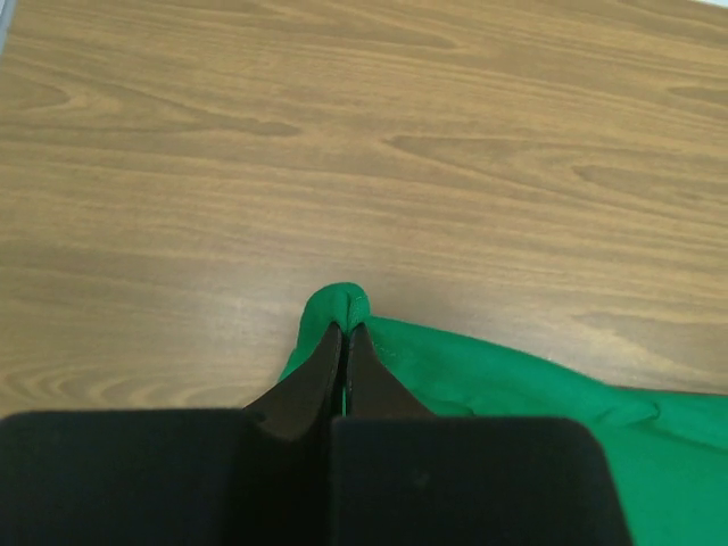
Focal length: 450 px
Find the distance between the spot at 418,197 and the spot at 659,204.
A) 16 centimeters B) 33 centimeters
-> A
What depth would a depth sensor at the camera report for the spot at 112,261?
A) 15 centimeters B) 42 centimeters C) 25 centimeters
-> C
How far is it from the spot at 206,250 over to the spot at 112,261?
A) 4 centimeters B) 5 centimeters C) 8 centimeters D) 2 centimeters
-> B
